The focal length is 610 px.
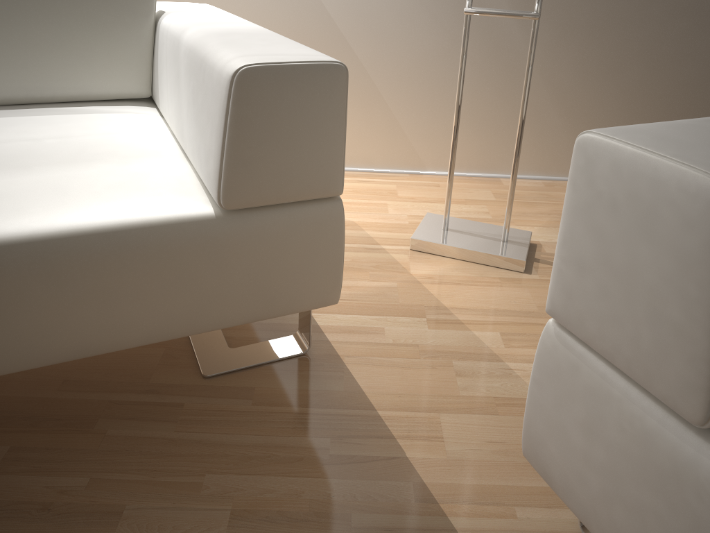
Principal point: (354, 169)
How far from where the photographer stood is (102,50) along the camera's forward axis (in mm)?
1257

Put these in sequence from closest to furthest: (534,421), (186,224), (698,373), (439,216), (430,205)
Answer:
(698,373), (534,421), (186,224), (439,216), (430,205)

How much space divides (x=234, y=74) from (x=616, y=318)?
20.4 inches

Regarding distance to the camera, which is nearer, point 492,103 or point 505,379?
point 505,379

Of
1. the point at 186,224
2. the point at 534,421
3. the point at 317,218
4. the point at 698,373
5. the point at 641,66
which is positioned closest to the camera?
the point at 698,373

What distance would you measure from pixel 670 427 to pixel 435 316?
0.79 metres

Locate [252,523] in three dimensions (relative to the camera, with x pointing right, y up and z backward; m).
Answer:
(-0.14, -0.47, -0.80)

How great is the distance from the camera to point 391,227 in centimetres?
169

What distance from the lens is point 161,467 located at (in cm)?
88

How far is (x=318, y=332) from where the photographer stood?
1.21 meters

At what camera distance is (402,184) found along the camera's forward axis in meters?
2.01

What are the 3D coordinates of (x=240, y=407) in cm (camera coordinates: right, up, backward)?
(-19, -39, -101)

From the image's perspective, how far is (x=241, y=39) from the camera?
0.95 m

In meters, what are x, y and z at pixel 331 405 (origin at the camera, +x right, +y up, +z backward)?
(-0.04, -0.40, -1.02)

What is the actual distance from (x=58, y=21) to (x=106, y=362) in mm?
671

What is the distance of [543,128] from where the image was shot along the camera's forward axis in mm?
2063

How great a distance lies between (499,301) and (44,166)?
3.12ft

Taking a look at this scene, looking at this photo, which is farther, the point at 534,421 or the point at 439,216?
the point at 439,216

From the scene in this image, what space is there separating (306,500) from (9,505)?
0.40m

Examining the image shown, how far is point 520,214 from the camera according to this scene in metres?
1.82

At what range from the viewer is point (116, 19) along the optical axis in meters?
1.26

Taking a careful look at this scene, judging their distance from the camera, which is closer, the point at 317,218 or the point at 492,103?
the point at 317,218

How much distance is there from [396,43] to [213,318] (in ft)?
4.28
